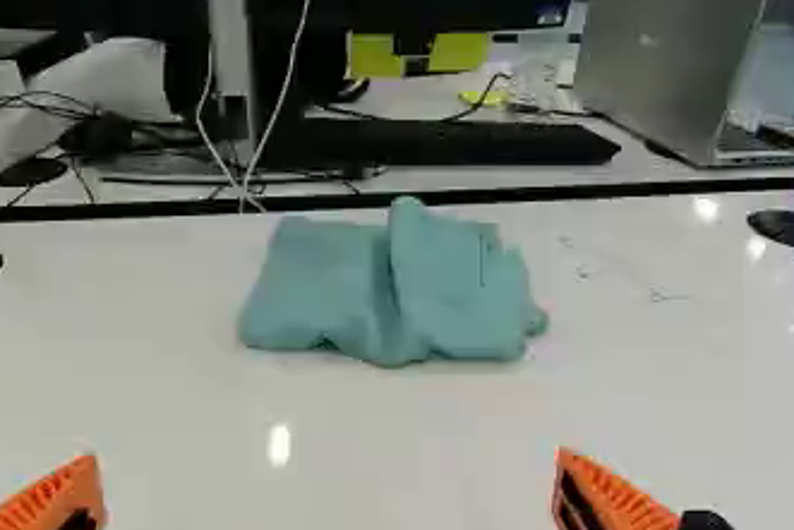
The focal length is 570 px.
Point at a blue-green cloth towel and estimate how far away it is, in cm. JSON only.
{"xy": [418, 286], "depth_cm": 44.7}
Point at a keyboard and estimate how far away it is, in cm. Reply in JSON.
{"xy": [313, 142], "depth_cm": 68.1}
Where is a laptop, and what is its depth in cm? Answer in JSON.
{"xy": [675, 10], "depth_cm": 68.3}
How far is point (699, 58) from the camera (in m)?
0.66
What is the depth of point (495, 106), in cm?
90.7
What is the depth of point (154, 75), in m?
0.71
